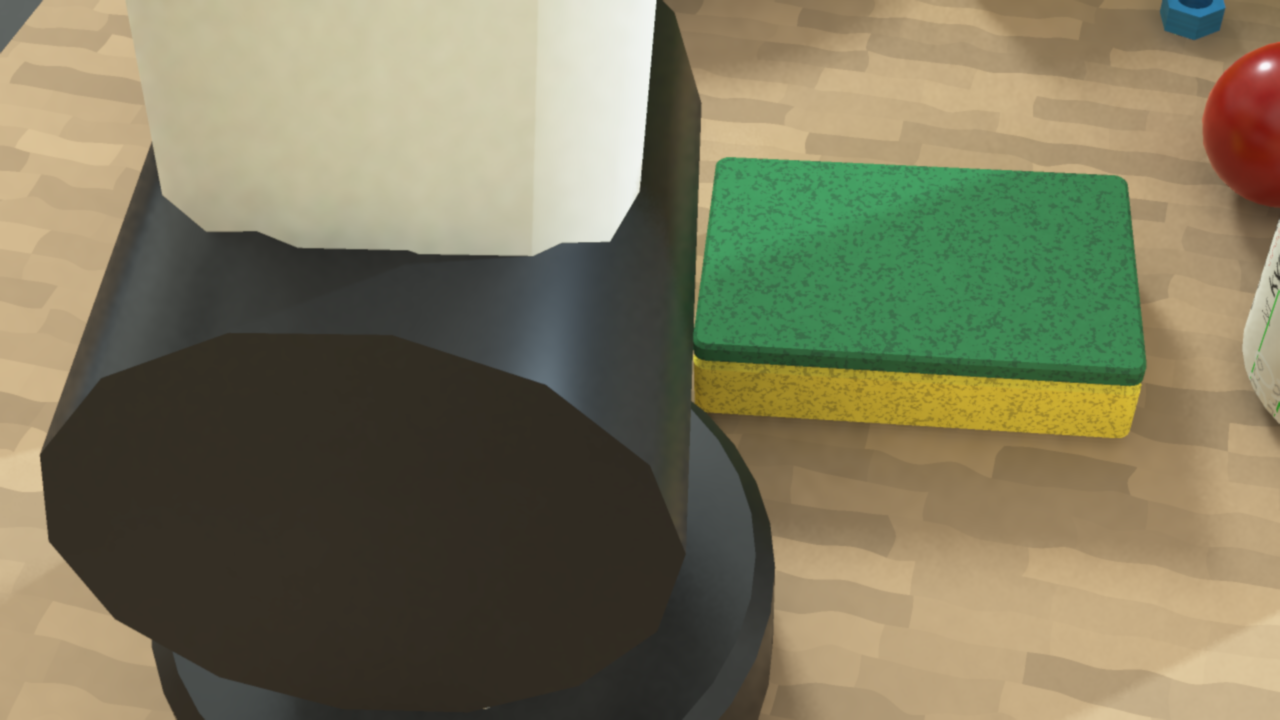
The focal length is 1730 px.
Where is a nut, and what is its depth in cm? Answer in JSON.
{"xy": [1192, 17], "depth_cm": 50.2}
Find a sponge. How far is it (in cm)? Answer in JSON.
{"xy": [920, 297], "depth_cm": 40.6}
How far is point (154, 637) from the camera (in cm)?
28.3
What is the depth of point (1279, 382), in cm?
39.6
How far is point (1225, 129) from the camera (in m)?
0.439
